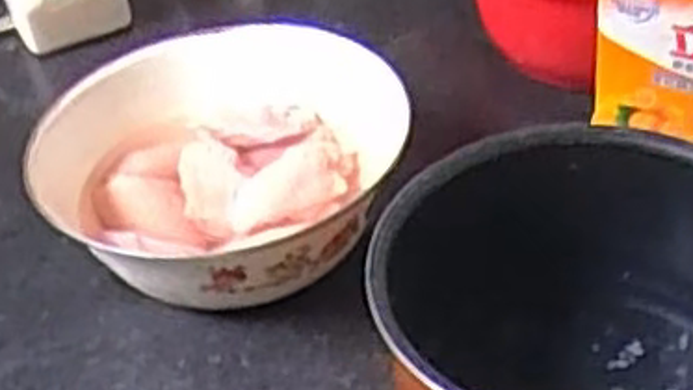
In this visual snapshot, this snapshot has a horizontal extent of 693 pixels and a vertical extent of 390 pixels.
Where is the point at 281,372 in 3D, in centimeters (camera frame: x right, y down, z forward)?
(-3.5, 9.7, 64.4)

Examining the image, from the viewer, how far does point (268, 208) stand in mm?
685

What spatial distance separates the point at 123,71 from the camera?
0.740 m

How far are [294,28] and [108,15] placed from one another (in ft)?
0.713

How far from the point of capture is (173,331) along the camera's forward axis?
68.1cm

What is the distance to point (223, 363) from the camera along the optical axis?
654mm

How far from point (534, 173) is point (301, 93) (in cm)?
18.7

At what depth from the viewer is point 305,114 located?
74.7cm

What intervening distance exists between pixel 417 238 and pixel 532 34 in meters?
0.198

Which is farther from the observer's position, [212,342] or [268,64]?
[268,64]

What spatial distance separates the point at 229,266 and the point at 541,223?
169mm

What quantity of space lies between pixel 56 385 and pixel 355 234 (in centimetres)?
18.4

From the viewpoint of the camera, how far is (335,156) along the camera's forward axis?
70.5 centimetres

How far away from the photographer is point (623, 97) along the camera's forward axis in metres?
0.678

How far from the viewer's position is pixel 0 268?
2.405 feet

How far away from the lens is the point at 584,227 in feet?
2.064

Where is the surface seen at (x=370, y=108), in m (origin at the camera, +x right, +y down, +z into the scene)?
(0.015, -0.053, 0.724)

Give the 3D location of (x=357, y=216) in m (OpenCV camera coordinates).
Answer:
(0.006, 0.012, 0.639)

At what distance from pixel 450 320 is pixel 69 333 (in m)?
0.220
